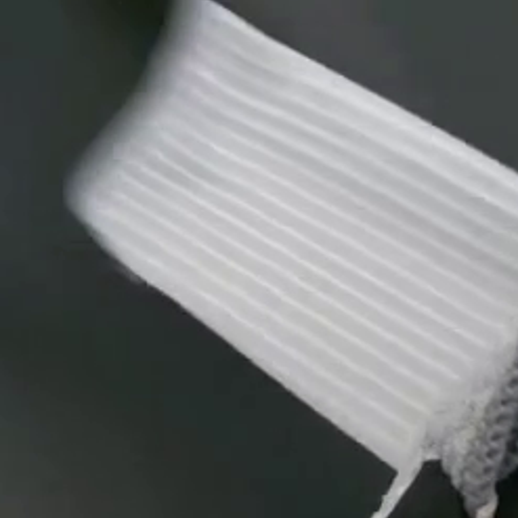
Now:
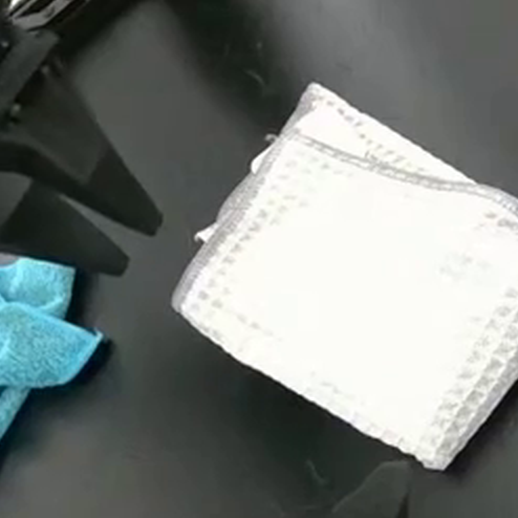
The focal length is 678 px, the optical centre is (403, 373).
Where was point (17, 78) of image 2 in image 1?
out of view
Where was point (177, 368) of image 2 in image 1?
[0, 326]
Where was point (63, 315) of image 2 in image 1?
out of view
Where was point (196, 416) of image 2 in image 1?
[36, 391]
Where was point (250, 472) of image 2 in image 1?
[121, 464]
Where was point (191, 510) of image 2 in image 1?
[50, 514]
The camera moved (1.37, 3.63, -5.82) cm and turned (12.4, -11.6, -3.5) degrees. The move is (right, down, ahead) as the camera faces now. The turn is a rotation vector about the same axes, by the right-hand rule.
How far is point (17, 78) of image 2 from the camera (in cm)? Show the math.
Match in image 1: out of view, so can't triangulate
Depth by eye ~ 24.3 cm
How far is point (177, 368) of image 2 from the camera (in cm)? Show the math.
Match in image 1: (0, 326)
Lens distortion: small
Without the rotation = (0, 326) rotated by (-12.4, 11.6, 3.5) degrees = (166, 453)
Shift in y = 453 - 368 = 85 px
Pixels from centre = 453 - 373 = 80 px
Depth = (focal length * move down - pixels from centre * move ahead) / shift = (678 * 3.63 - 80 * (-5.82)) / 85 = (2461.14 - (-465.6)) / 85 = 2926.74 / 85 = 34.4 cm
